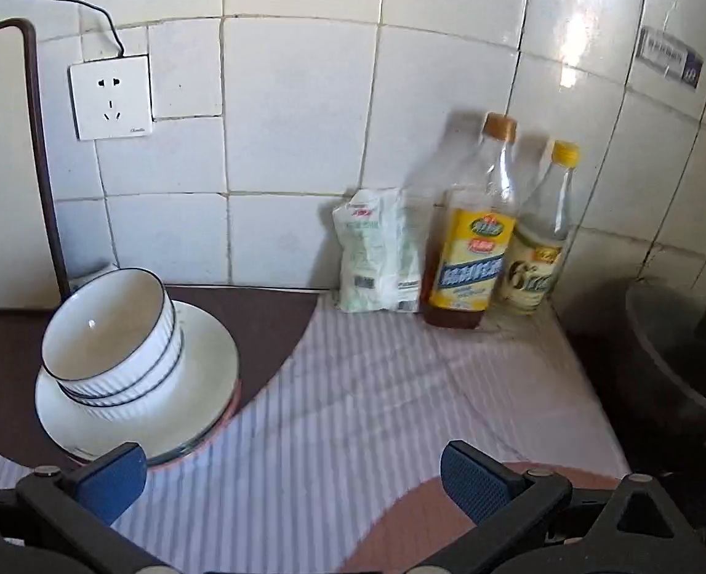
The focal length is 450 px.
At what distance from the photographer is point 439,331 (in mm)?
556

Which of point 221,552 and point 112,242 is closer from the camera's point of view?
point 221,552

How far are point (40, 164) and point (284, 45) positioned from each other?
0.942 feet

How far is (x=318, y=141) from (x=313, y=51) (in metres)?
0.101

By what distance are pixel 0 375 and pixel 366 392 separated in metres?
0.416

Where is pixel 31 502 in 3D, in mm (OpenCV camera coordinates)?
(-59, 39, 63)

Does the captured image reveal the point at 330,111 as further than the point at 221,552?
Yes

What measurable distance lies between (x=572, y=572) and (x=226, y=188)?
0.507 metres

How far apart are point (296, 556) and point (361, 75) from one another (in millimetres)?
449

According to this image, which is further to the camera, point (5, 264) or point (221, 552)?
point (5, 264)

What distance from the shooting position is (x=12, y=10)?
321 millimetres

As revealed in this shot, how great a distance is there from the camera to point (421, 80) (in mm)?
446

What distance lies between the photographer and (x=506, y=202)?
0.485 m

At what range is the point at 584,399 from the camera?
19.76 inches

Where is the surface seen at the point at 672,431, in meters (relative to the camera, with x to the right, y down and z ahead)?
(0.382, 0.150, 0.424)

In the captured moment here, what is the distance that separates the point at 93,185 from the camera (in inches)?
18.54

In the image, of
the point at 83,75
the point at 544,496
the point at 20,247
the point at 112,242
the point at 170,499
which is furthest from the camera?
the point at 112,242

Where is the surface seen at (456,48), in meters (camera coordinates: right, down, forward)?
(0.113, -0.248, 0.425)

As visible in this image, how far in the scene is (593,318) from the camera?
67.5 cm

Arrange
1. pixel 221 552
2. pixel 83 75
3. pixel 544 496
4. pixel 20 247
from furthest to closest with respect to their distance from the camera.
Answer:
pixel 20 247
pixel 83 75
pixel 221 552
pixel 544 496

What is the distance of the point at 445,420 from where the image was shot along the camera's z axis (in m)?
0.453

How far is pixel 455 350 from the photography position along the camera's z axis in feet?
1.758

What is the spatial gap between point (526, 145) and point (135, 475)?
1.704 feet
